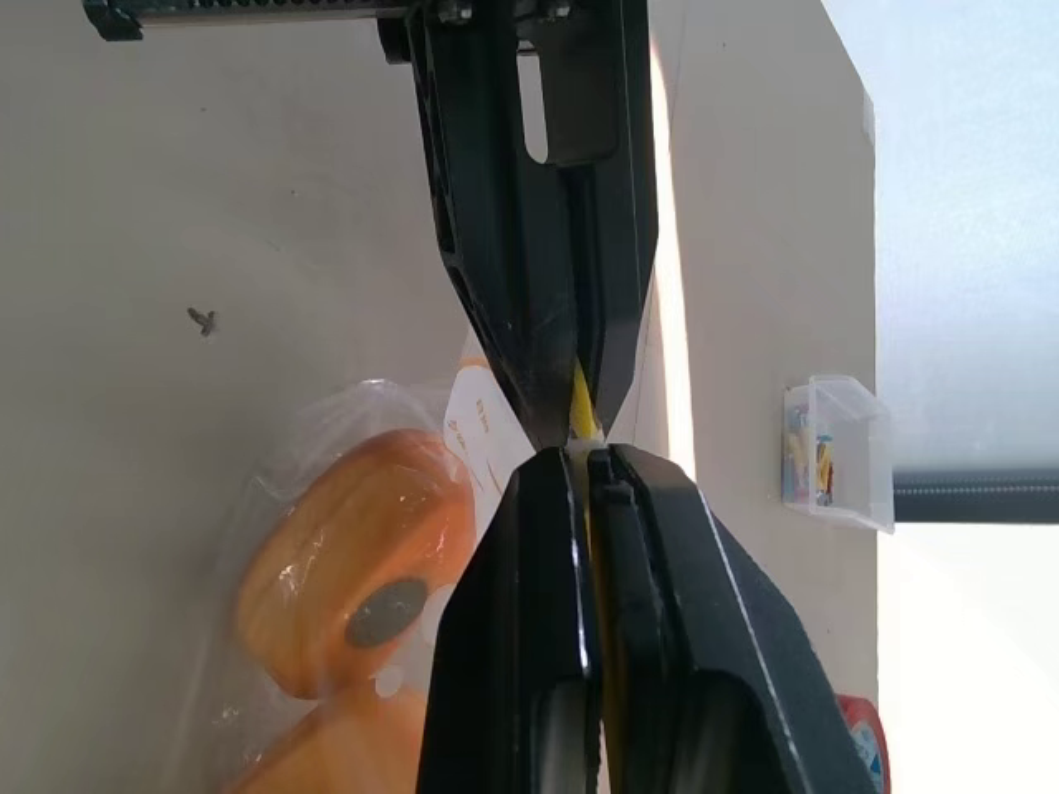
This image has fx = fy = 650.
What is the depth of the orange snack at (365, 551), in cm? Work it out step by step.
True span ≈ 7.0 cm
Endpoints: (266, 667), (450, 455)
Span in pixels = √((450 − 266)² + (667 − 455)²) = 281 px
Depth = focal length × true span ÷ span in pixels = 650 × 7.0 ÷ 281 = 16.2 cm
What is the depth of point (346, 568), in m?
0.149
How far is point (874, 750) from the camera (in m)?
0.429
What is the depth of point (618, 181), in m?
0.105
